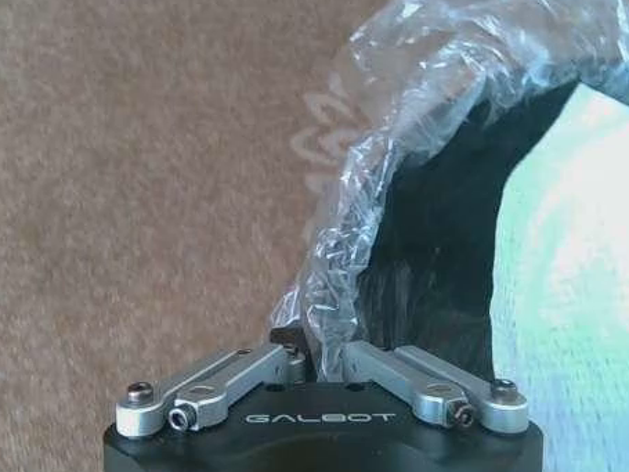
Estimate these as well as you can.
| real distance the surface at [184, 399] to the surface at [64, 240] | 34.9 cm. |
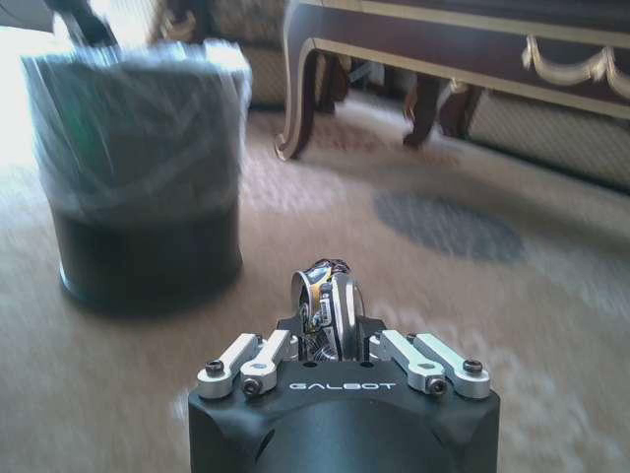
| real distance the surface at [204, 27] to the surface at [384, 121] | 109.1 cm. |
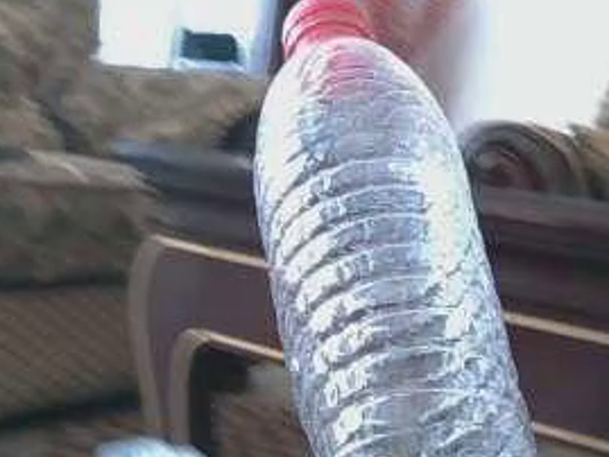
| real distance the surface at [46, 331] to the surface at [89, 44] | 93.6 cm. |
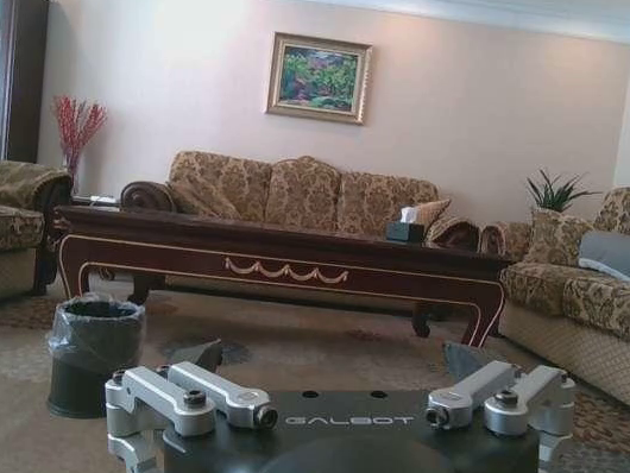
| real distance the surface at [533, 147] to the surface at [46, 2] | 406.6 cm. |
